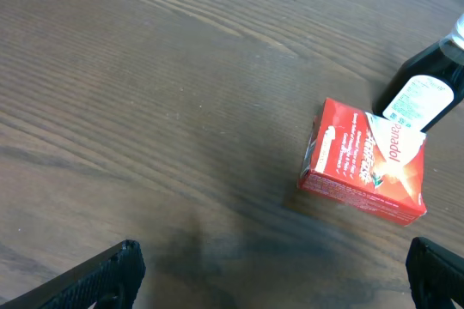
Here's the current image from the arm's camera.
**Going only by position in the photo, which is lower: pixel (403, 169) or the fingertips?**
the fingertips

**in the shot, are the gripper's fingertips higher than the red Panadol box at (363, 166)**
no

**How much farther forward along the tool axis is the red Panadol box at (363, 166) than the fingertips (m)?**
0.101

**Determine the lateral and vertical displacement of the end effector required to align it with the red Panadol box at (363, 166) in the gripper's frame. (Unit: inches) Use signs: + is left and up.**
-2.6, -0.8

